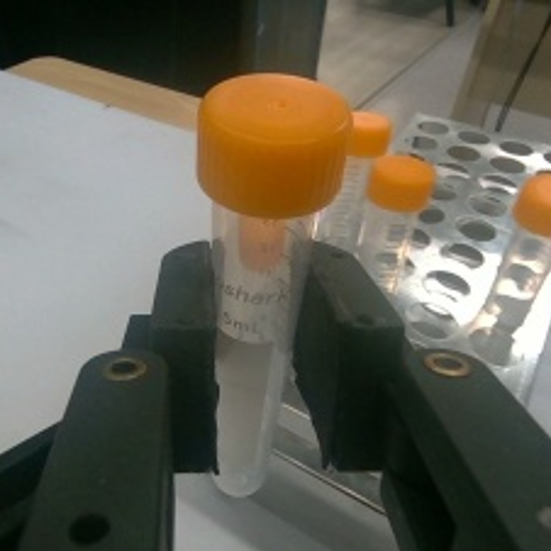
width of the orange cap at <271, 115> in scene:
17 millimetres
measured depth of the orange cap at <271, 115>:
59 millimetres
